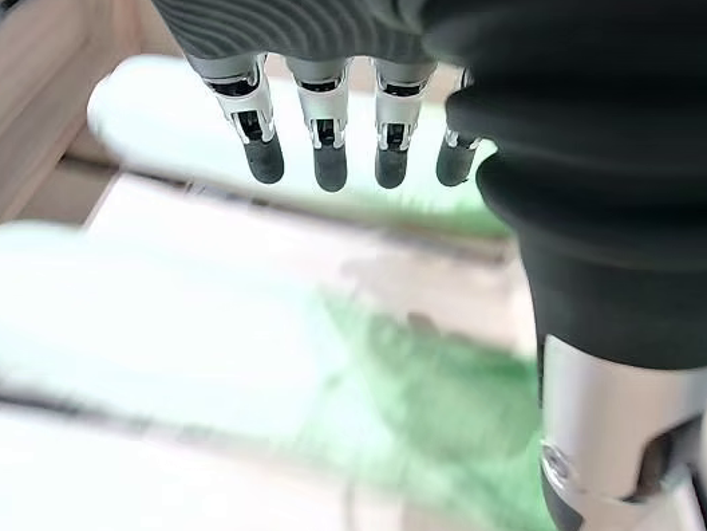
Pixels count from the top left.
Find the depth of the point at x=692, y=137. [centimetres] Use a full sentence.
From the lens, the point at x=692, y=137 is about 4.6 cm away.
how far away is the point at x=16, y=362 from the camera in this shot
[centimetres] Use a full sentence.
Judging by eye, the point at x=16, y=362 is 21.8 cm from the camera.
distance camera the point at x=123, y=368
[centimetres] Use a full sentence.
The distance from the camera to the point at x=123, y=368 is 22.3 cm.
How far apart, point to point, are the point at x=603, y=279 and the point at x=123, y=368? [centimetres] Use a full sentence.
The straight-line distance between the point at x=603, y=279 and the point at x=123, y=368 is 23.1 cm.
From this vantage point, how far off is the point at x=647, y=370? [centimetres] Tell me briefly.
The depth of the point at x=647, y=370 is 6.3 cm.
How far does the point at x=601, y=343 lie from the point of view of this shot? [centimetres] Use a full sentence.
The camera's distance to the point at x=601, y=343 comes out to 6.4 cm.
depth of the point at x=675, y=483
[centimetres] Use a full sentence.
From where the picture was taken, the point at x=675, y=483 is about 7.5 cm away.
